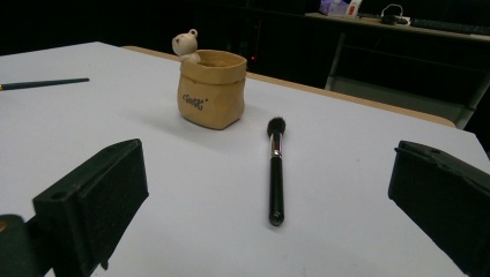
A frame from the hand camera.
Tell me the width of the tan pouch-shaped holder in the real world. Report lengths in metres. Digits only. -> 0.077
